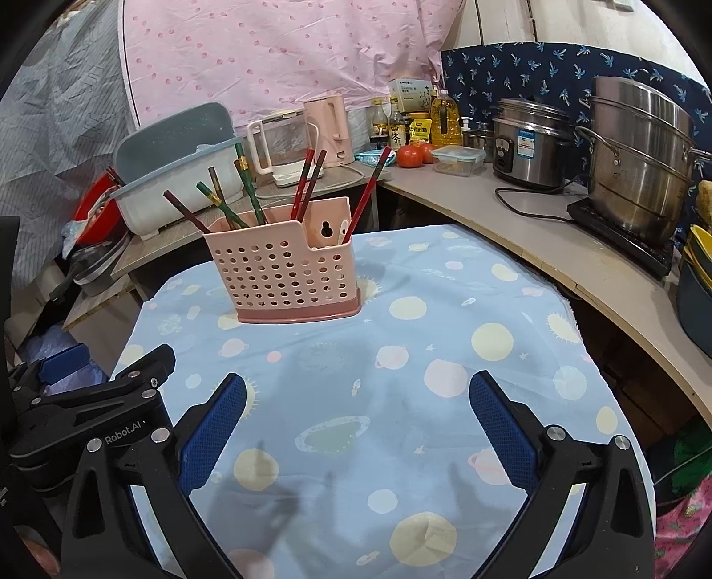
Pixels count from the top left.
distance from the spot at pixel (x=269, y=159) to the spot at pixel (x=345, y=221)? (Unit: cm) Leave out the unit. 54.1
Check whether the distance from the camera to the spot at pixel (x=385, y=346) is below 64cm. yes
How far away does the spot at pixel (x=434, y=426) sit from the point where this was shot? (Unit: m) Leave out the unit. 0.237
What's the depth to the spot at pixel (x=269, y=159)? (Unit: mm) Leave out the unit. 713
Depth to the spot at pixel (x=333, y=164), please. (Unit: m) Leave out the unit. 0.819
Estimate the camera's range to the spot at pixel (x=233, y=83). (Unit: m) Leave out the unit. 0.645
